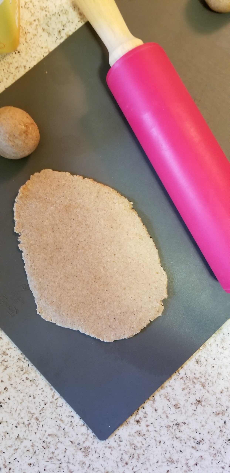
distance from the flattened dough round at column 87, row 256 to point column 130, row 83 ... 15.2 centimeters
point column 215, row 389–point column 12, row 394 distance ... 18.7 centimeters
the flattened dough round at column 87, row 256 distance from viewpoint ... 34.4 centimeters
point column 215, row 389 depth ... 35.5 centimeters
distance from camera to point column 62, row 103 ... 35.4 centimeters
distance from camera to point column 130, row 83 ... 31.8 centimeters
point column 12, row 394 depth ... 34.9 centimeters
